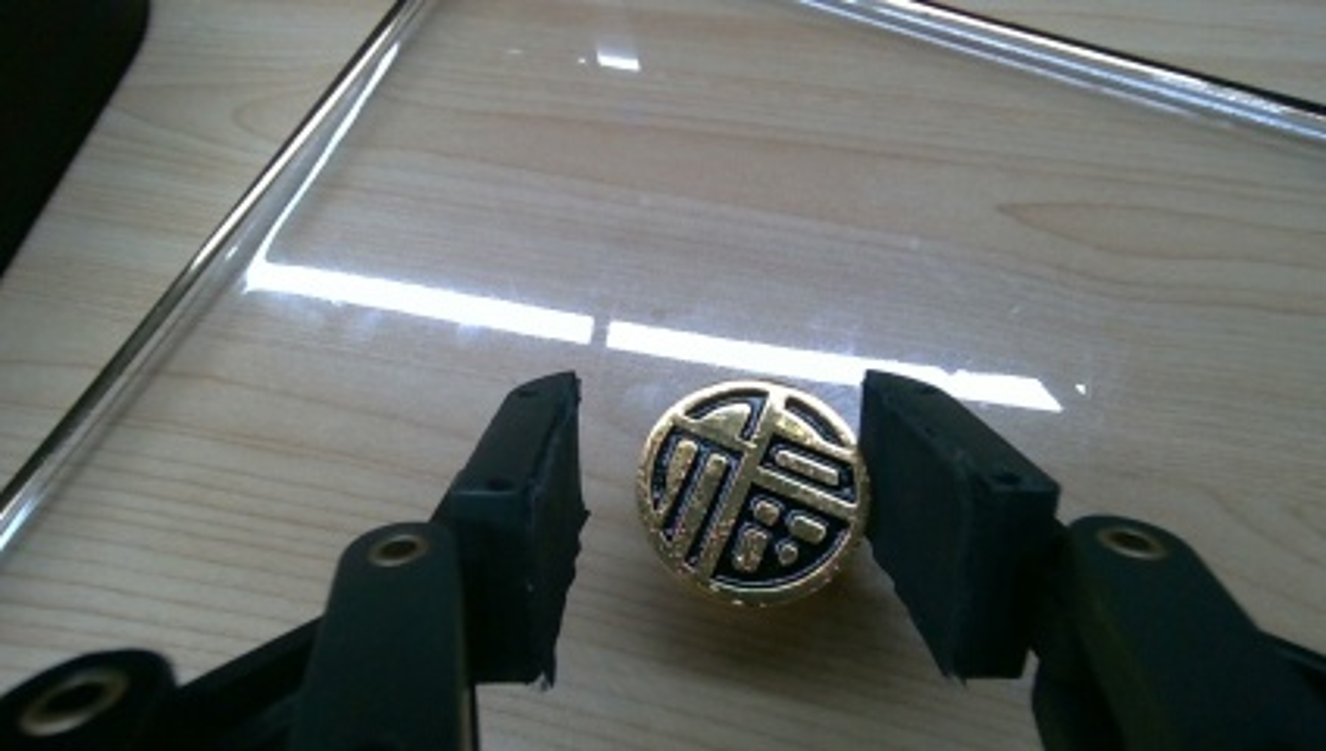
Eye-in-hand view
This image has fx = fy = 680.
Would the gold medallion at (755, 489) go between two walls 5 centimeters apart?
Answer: yes
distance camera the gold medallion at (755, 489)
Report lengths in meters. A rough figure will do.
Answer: Roughly 0.10 meters from the viewpoint.
